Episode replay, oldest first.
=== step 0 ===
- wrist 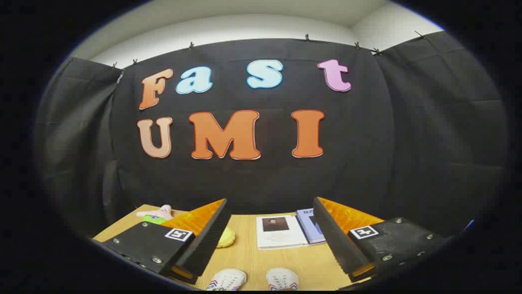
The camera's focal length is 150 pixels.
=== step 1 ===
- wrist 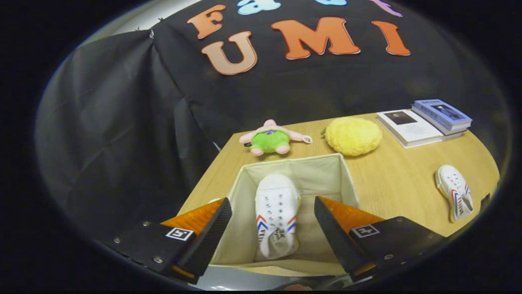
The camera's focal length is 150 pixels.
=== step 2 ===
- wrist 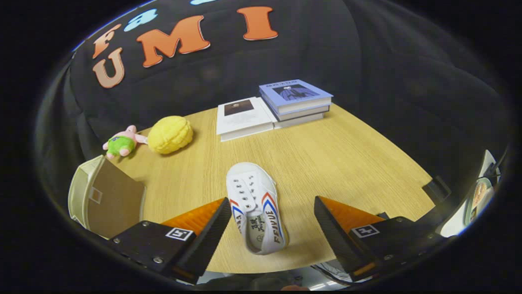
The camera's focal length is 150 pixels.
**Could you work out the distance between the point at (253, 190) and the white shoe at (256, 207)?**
31 millimetres

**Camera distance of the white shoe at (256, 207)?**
205 millimetres

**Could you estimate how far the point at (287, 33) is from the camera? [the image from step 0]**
751 millimetres

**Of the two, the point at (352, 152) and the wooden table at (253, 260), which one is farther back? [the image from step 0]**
The point at (352, 152)

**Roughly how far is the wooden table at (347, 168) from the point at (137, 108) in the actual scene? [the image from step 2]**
937 millimetres

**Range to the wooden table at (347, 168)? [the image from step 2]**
263 millimetres

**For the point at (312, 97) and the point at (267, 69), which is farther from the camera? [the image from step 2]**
The point at (267, 69)

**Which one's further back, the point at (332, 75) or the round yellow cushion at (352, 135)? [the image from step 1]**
The point at (332, 75)

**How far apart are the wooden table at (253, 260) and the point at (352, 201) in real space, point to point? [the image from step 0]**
672 millimetres

